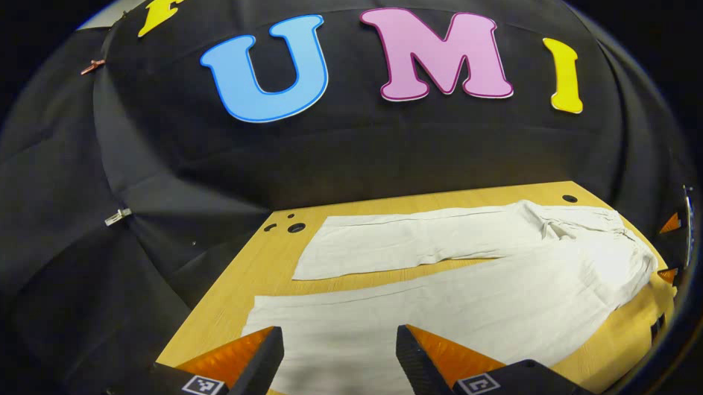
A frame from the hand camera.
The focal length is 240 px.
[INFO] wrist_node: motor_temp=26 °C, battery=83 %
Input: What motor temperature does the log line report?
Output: 26 °C
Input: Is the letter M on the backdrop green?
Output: No, the letter M is pink.
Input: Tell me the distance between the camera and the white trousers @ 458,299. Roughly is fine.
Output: Approx. 30 centimeters.
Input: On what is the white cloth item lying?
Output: On a wooden table
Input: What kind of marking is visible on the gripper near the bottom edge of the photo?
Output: The gripper bears square black-and-white patterned markers.
